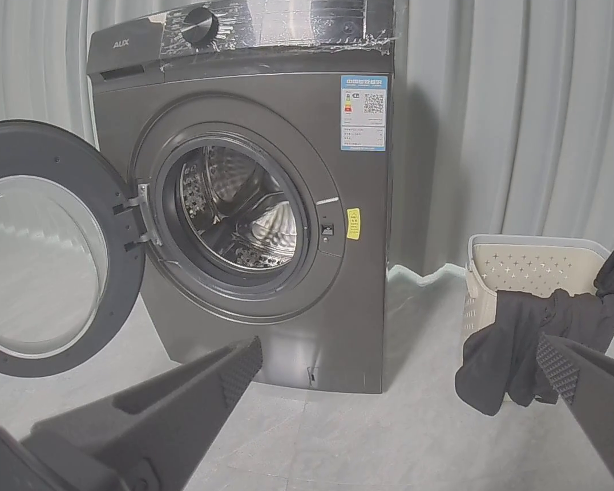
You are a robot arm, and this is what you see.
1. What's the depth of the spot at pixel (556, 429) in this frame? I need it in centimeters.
I'd estimate 49.6 cm.
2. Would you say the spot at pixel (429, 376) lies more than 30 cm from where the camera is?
yes
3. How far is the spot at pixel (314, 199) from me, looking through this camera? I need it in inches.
It's 19.5 in away.
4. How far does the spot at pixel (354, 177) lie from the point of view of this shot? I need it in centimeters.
It's roughly 45.0 cm from the lens.
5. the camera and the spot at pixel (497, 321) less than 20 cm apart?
no
